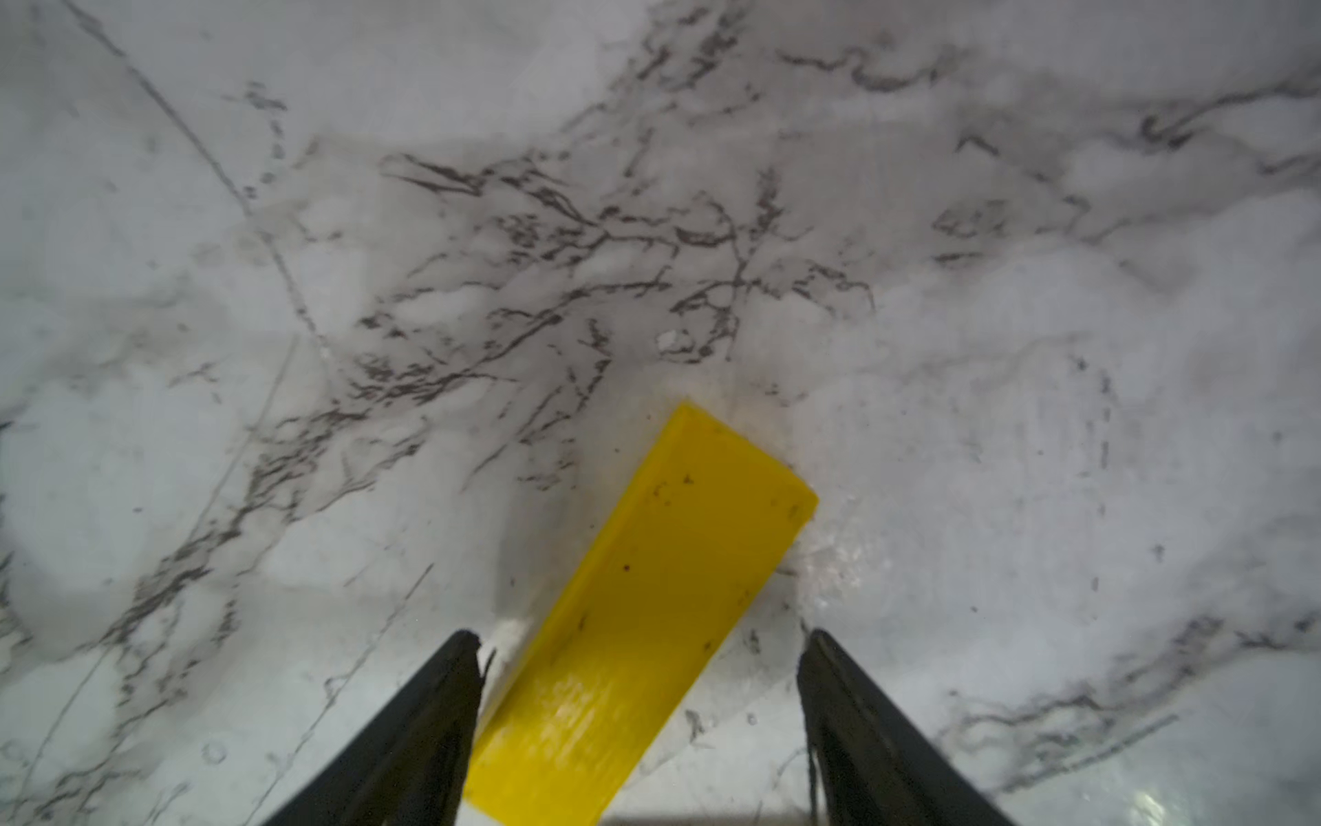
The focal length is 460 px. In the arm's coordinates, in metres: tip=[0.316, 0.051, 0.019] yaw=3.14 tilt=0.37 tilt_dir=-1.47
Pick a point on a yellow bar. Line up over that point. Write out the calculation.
Yellow bar: pixel (644, 608)
Going straight down, the gripper lands at: (650, 668)
Gap right in the picture ≈ -0.001 m
Gap up in the picture ≈ 0.013 m
Picture right, in the arm's axes = (cos(yaw), sin(yaw)) = (cos(3.14), sin(3.14)) = (-1.000, 0.002)
Picture up, in the arm's axes = (-sin(yaw), cos(yaw)) = (-0.002, -1.000)
Move = gap right × picture right + gap up × picture up = -0.001 × (-1.000, 0.002) + 0.013 × (-0.002, -1.000) = (0.001, -0.013) m
New position = tip + move = (0.316, 0.051) + (0.001, -0.013) = (0.317, 0.038) m
Length of the move = √(0.001² + (-0.013)²) = 0.013 m
Lined up already (within 0.02 m)? 0.013 < 0.02, so yes
